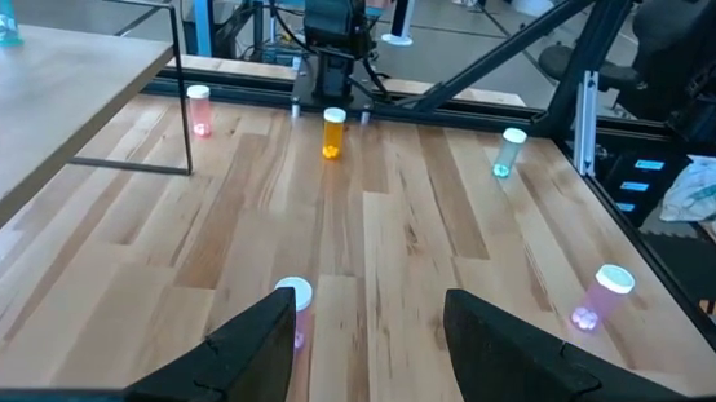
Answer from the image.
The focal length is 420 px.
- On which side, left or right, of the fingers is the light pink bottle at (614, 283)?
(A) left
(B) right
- B
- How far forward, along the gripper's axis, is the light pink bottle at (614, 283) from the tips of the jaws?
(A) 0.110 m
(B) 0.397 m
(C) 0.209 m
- C
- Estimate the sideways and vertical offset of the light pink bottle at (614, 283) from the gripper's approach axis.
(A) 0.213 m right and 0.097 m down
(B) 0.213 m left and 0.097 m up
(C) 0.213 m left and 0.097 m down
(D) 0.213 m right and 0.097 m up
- A
